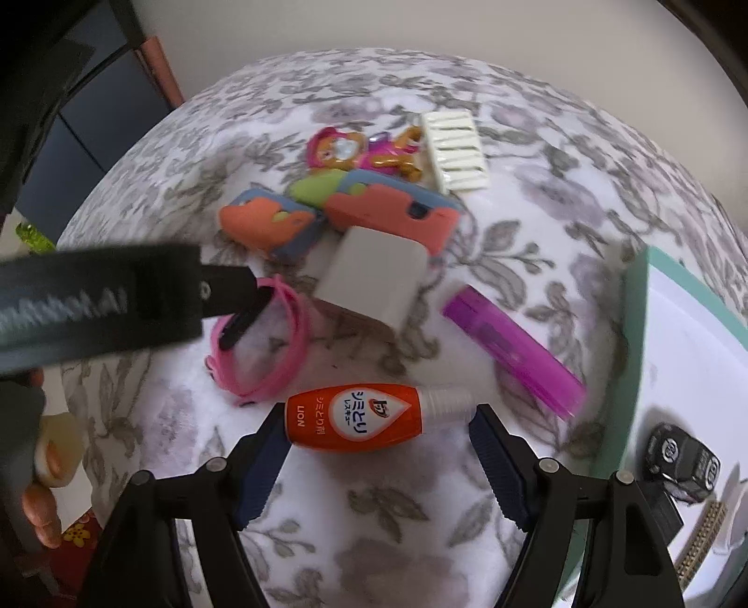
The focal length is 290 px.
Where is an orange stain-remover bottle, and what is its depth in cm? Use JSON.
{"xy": [351, 416], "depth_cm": 10.0}
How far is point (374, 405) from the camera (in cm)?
10.2
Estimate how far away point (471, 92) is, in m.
0.228
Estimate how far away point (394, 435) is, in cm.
10.0
